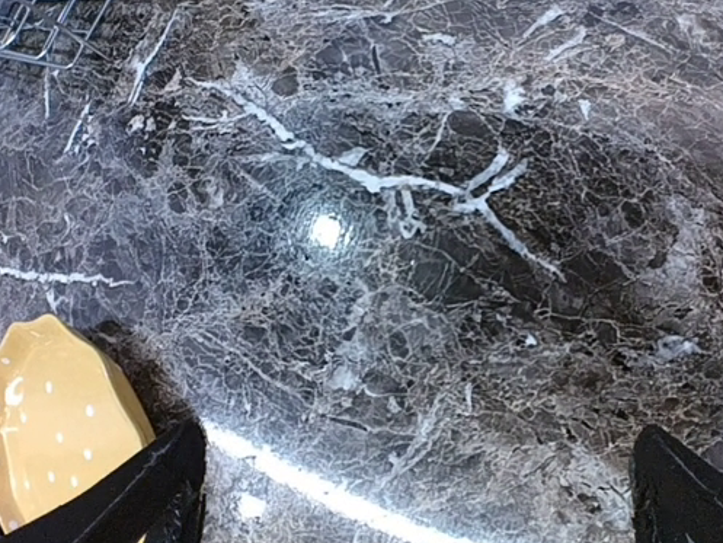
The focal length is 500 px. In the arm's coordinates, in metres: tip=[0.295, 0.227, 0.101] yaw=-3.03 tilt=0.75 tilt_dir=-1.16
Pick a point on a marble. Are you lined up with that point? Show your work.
Marble: pixel (416, 469)
Spot straight below the gripper: (483, 406)
Error right in the picture ≈ -0.027 m
Error up in the picture ≈ -0.027 m
Picture right, in the arm's axes = (cos(yaw), sin(yaw)) = (cos(-3.03), sin(-3.03)) = (-0.994, -0.111)
Picture up, in the arm's axes = (-sin(yaw), cos(yaw)) = (0.111, -0.994)
Move = error right * picture right + error up * picture up = -0.027 * (-0.994, -0.111) + (-0.027) * (0.111, -0.994) = (0.024, 0.030) m
Target = tip + move = (0.295, 0.227) + (0.024, 0.030) = (0.319, 0.257) m
Length of the move = sqrt(0.024^2 + 0.030^2) = 0.038 m
Lined up (within 0.02 m)? 0.038 >= 0.02, so no
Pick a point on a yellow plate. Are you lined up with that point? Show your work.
Yellow plate: pixel (45, 440)
Spot straight below the gripper: (483, 406)
Error right in the picture ≈ -0.266 m
Error up in the picture ≈ -0.053 m
Picture right, in the arm's axes = (cos(yaw), sin(yaw)) = (cos(-3.03), sin(-3.03)) = (-0.994, -0.111)
Picture up, in the arm's axes = (-sin(yaw), cos(yaw)) = (0.111, -0.994)
Move = error right * picture right + error up * picture up = -0.266 * (-0.994, -0.111) + (-0.053) * (0.111, -0.994) = (0.259, 0.082) m
Target = tip + move = (0.295, 0.227) + (0.259, 0.082) = (0.554, 0.309) m
Length of the move = sqrt(0.259^2 + 0.082^2) = 0.272 m
Lined up (within 0.02 m)? 0.272 >= 0.02, so no
